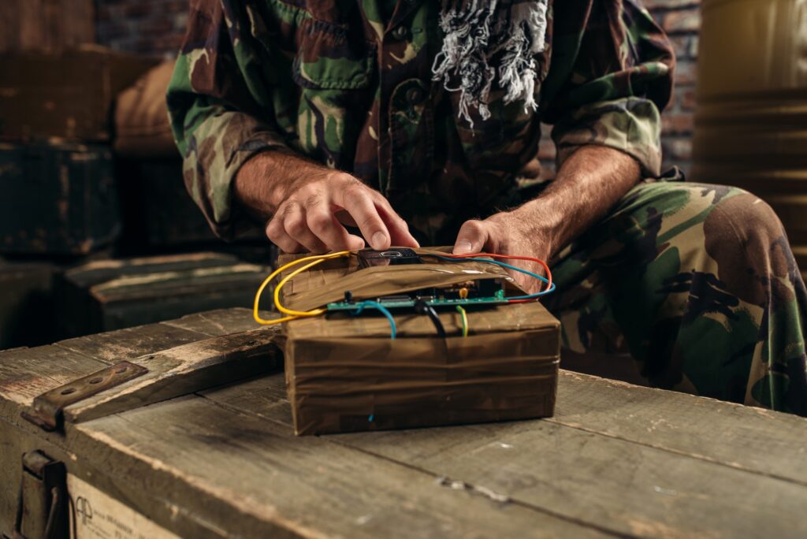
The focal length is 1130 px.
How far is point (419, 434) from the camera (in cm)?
83.6
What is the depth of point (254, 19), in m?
1.304
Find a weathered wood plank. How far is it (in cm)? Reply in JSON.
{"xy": [186, 372], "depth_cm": 92.8}
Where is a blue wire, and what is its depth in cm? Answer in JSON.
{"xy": [510, 267], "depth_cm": 95.7}
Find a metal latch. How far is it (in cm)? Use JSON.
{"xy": [77, 392], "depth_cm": 88.2}
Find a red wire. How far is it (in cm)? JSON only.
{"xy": [511, 258], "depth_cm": 101.0}
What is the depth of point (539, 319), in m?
0.856
